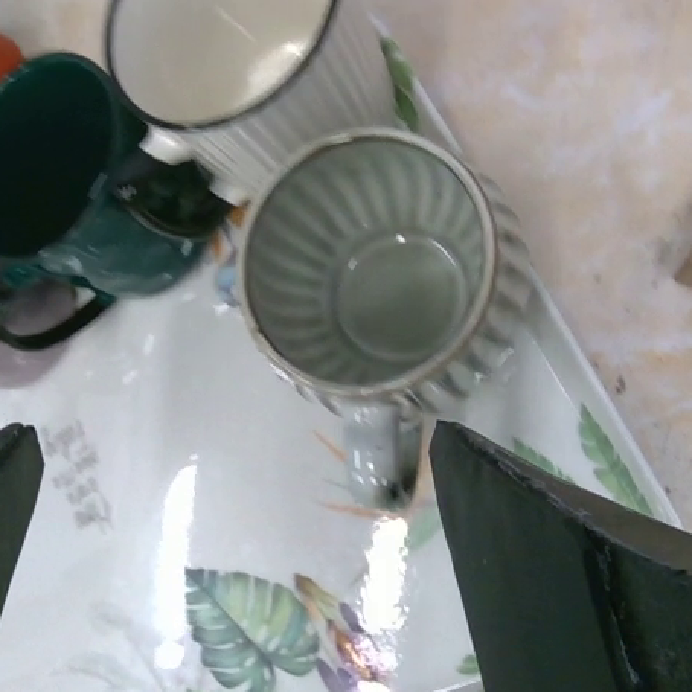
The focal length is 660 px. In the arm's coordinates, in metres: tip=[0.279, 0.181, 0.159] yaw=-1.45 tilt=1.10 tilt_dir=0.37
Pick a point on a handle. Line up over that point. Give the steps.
Handle: pixel (378, 432)
Spot straight below the gripper: (388, 447)
Offset right in the picture ≈ 0.015 m
Offset up in the picture ≈ 0.003 m
Picture right, in the arm's axes = (cos(yaw), sin(yaw)) = (cos(-1.45), sin(-1.45)) = (0.121, -0.993)
Picture up, in the arm's axes = (-sin(yaw), cos(yaw)) = (0.993, 0.121)
Move = offset right * picture right + offset up * picture up = 0.015 * (0.121, -0.993) + 0.003 * (0.993, 0.121) = (0.005, -0.015) m
New position = tip + move = (0.279, 0.181) + (0.005, -0.015) = (0.284, 0.166) m
Length of the move = sqrt(0.005^2 + (-0.015)^2) = 0.016 m
Lined up before moving (within 0.02 m)? 0.016 < 0.02, so yes
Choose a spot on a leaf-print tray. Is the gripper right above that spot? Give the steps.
Leaf-print tray: pixel (212, 590)
Spot straight below the gripper: (388, 447)
Offset right in the picture ≈ -0.082 m
Offset up in the picture ≈ -0.064 m
Picture right, in the arm's axes = (cos(yaw), sin(yaw)) = (cos(-1.45), sin(-1.45)) = (0.121, -0.993)
Picture up, in the arm's axes = (-sin(yaw), cos(yaw)) = (0.993, 0.121)
Move = offset right * picture right + offset up * picture up = -0.082 * (0.121, -0.993) + (-0.064) * (0.993, 0.121) = (-0.073, 0.074) m
New position = tip + move = (0.279, 0.181) + (-0.073, 0.074) = (0.206, 0.255) m
Length of the move = sqrt((-0.073)^2 + 0.074^2) = 0.104 m
Lined up (within 0.02 m)? 0.104 >= 0.02, so no
